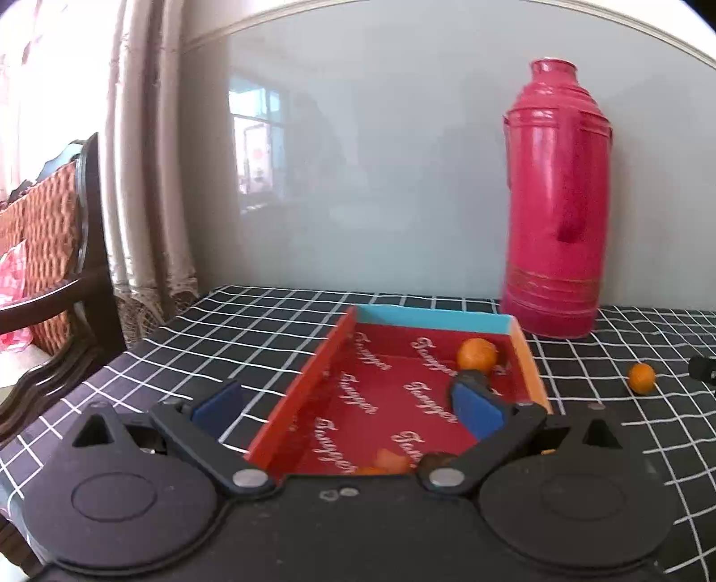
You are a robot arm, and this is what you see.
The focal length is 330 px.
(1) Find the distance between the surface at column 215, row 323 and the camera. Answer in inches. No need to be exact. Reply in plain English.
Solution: In camera coordinates, the surface at column 215, row 323 has a depth of 18 inches.
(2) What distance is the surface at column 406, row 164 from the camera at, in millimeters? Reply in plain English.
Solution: The distance from the camera to the surface at column 406, row 164 is 504 millimeters.
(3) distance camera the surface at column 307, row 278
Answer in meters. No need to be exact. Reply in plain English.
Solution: The distance between the lens and the surface at column 307, row 278 is 0.62 meters.
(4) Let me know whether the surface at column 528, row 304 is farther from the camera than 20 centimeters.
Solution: Yes
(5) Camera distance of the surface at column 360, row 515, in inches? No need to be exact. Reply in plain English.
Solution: The estimated depth of the surface at column 360, row 515 from the camera is 2 inches.
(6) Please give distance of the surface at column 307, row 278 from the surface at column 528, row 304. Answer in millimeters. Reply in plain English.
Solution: The real-world distance between the surface at column 307, row 278 and the surface at column 528, row 304 is approximately 389 millimeters.
